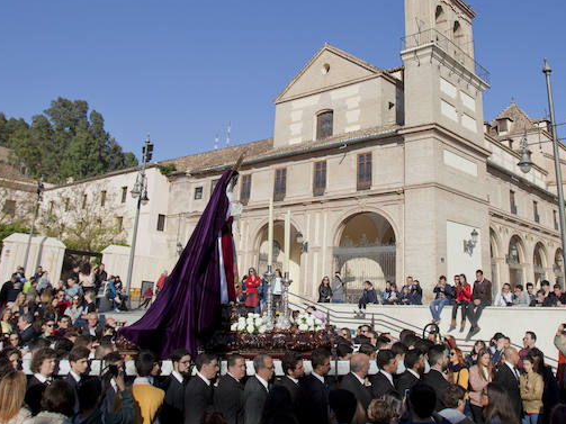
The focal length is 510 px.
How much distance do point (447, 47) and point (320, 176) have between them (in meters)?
9.66

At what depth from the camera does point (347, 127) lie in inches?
1066

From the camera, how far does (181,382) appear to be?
236 inches

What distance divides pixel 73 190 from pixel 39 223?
3.92m

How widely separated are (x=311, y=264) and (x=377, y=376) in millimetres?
19811

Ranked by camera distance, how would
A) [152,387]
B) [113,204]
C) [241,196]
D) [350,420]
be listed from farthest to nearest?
[113,204], [241,196], [152,387], [350,420]

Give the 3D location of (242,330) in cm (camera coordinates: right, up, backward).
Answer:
(-71, -211, -954)

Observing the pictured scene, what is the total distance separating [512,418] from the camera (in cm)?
457

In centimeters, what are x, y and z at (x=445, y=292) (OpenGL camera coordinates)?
(549, -270, -1725)

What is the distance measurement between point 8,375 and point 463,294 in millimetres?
13999

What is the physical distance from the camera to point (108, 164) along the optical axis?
60.8 m

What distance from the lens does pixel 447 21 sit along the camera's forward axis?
2684cm

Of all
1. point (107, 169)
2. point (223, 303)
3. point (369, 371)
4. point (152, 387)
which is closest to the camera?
point (152, 387)

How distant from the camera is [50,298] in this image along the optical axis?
15.5 metres

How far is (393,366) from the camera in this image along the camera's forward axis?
6.66m

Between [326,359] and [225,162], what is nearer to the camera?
[326,359]

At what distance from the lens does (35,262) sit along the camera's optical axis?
1088 inches

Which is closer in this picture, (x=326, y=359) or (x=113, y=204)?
(x=326, y=359)

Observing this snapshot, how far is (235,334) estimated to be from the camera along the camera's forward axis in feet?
28.8

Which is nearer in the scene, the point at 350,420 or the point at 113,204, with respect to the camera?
the point at 350,420

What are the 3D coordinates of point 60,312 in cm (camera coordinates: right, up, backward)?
(-626, -278, -1520)

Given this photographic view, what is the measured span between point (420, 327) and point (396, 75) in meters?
16.3

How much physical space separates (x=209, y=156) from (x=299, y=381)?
100 ft
